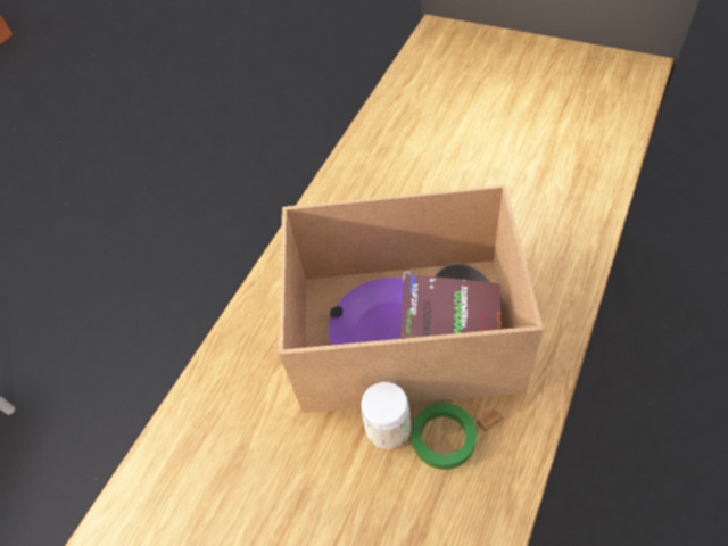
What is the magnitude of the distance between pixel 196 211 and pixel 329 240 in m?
1.314

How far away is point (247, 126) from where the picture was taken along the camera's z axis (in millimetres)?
2643

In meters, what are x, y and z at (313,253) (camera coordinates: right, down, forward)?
(-0.099, -0.039, 1.240)

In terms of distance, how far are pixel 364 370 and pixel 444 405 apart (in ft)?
0.574

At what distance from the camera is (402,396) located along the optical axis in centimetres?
102.1

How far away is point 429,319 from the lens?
1.099 metres

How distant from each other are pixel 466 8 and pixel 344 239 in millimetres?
928

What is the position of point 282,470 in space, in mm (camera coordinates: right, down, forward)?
(-139, 337, 1081)

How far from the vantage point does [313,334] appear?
1.230 m

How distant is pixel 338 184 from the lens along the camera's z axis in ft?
4.805

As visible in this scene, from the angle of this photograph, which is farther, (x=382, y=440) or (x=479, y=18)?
(x=479, y=18)

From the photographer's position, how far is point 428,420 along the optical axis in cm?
110.0

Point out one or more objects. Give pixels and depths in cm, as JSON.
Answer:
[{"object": "book", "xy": [448, 306], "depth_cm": 111.3}, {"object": "block", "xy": [489, 419], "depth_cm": 108.9}, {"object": "jar", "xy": [386, 415], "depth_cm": 100.4}]

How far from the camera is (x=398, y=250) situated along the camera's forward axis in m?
1.250

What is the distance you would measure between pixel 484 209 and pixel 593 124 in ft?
1.729

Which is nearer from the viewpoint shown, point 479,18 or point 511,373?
point 511,373

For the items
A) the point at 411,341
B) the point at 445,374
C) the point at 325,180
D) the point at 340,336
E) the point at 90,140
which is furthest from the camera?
the point at 90,140

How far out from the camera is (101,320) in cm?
212.8
